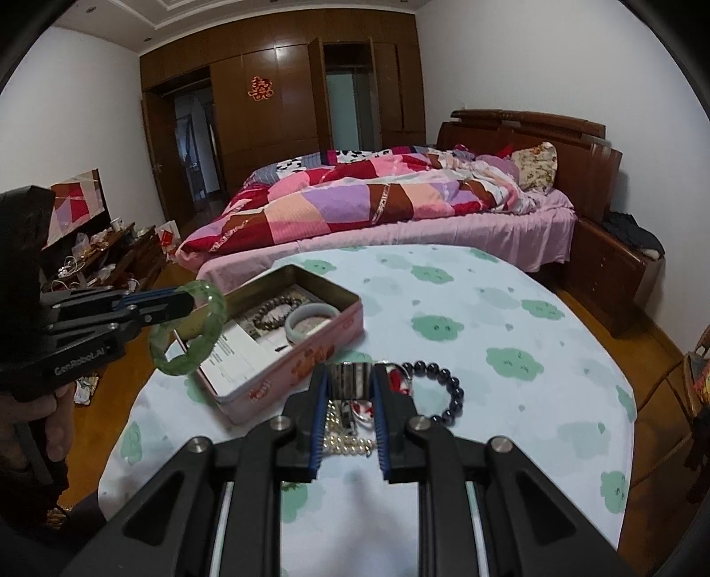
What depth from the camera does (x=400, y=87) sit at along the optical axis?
8.436 ft

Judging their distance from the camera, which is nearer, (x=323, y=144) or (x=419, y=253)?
(x=419, y=253)

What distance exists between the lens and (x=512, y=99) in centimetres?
145.8

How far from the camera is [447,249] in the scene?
1.524 ft

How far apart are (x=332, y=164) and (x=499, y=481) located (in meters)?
2.151

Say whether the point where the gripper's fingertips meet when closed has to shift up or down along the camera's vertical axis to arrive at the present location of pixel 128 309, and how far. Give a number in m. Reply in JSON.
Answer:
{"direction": "up", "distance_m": 0.033}

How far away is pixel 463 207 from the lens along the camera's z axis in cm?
106.1

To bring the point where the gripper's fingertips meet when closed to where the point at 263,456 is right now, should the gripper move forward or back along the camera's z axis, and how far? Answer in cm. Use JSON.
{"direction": "back", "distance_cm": 6.7}

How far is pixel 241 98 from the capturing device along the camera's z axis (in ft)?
7.627

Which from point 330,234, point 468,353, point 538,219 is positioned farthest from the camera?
point 538,219

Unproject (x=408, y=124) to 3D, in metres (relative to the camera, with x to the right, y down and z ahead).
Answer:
(0.797, -2.290, 2.895)

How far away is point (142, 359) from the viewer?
3.759 ft

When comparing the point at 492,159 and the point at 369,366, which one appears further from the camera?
the point at 492,159

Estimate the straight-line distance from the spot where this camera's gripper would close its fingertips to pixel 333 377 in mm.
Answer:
17

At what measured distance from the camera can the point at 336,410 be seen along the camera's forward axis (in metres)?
0.236

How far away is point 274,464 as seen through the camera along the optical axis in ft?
0.204

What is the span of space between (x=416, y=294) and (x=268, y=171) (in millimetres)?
1803

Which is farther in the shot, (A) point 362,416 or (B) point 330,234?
(B) point 330,234

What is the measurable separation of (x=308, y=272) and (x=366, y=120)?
3.664 meters

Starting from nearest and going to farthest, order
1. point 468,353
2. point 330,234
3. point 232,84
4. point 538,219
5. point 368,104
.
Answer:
point 468,353, point 330,234, point 538,219, point 232,84, point 368,104

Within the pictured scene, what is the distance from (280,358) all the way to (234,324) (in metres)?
0.145

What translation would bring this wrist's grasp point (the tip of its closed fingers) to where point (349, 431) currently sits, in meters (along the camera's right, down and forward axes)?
(0.002, 0.077, 0.093)

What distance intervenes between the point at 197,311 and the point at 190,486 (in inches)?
11.82

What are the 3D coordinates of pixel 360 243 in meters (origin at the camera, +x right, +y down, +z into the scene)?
(0.050, -0.211, 0.956)

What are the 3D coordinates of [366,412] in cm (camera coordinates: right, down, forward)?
(1.9, 10.2, 23.9)

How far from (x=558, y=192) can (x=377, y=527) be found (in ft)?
5.866

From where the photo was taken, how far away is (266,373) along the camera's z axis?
0.235 metres
